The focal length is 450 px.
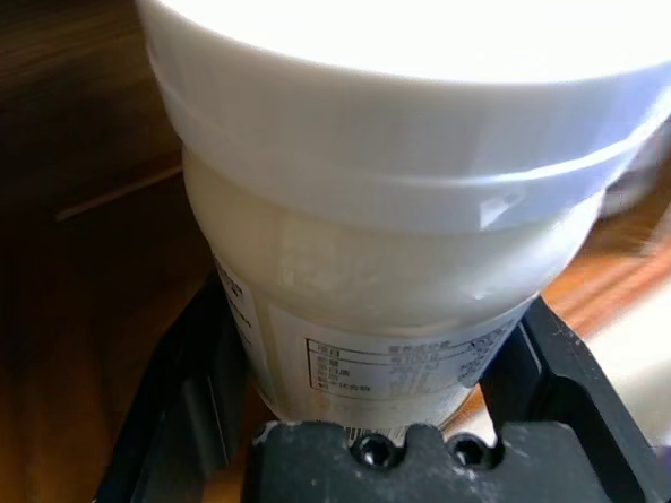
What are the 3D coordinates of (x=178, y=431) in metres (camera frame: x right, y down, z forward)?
(-0.024, 0.027, 0.066)

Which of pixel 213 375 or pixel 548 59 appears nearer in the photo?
pixel 548 59

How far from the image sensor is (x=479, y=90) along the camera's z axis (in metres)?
0.042

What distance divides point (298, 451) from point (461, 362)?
0.028 metres

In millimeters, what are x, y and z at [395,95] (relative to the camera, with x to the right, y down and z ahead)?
(6, -15, 43)

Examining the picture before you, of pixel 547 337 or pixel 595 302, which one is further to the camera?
pixel 595 302

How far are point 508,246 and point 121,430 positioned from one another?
0.194 ft

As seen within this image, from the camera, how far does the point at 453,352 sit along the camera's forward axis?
6.4cm

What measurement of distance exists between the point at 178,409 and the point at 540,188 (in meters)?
0.058

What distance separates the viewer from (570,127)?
0.152 feet

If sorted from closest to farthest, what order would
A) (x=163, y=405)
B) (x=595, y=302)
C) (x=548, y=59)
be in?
(x=548, y=59) → (x=163, y=405) → (x=595, y=302)

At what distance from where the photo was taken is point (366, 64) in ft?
0.139

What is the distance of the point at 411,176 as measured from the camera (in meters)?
0.049

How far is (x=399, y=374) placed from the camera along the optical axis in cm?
6.6

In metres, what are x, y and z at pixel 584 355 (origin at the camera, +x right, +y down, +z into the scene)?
(0.040, 0.017, 0.071)

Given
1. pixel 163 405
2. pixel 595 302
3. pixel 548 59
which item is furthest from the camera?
pixel 595 302

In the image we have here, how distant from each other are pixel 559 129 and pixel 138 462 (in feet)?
0.220

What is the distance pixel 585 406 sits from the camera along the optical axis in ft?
0.218

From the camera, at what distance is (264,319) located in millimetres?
64

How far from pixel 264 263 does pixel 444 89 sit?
2.9cm

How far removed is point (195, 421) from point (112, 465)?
0.014 m

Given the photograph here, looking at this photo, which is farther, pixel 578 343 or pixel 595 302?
pixel 595 302

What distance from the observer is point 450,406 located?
0.083 metres
